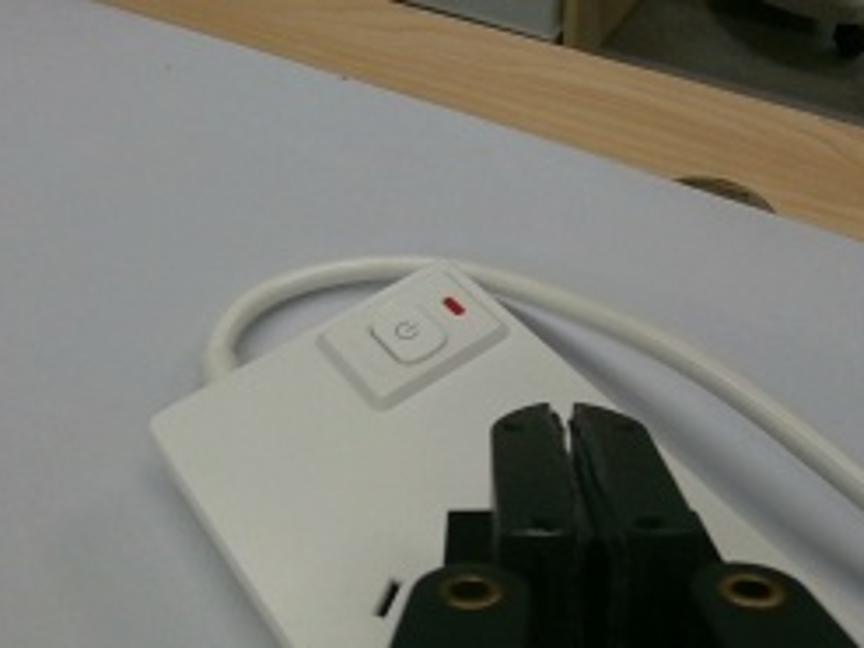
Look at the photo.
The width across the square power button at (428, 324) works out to 1.6 inches.
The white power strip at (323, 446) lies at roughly 6.5 inches from the camera.
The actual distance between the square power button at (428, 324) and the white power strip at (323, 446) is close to 1.6 inches.
